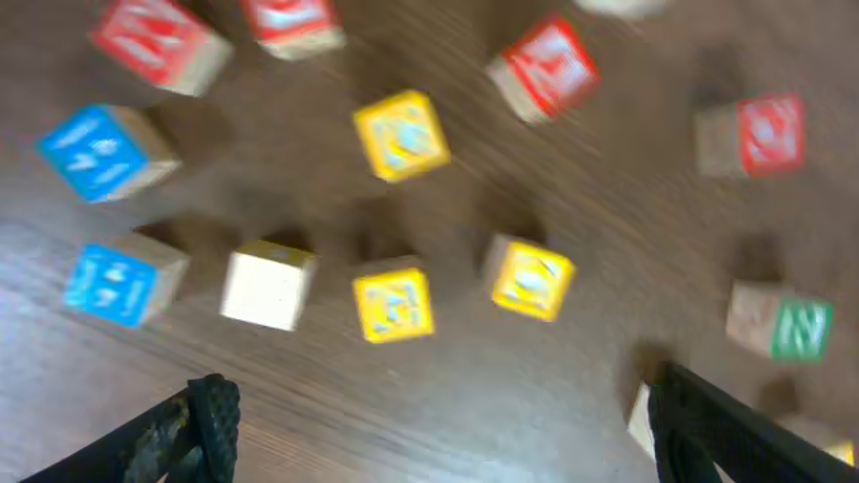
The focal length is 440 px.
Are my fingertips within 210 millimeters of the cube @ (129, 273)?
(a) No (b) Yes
(b)
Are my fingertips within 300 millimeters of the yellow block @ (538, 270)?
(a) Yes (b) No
(a)
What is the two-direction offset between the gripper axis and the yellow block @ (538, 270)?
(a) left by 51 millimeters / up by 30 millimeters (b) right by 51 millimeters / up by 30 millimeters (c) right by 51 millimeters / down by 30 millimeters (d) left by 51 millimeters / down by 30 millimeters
(c)
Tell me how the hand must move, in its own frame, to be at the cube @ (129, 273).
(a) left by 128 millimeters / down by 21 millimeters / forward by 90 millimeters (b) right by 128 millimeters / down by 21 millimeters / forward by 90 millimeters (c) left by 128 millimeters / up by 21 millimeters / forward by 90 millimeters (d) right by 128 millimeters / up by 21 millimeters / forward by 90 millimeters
(a)
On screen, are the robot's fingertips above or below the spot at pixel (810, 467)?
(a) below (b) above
(b)
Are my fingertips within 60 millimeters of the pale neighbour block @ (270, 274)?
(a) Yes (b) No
(b)
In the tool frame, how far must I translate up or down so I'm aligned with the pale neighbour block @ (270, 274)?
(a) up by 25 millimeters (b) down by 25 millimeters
(b)
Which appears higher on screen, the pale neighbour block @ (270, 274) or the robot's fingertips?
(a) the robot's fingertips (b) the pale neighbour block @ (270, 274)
(b)
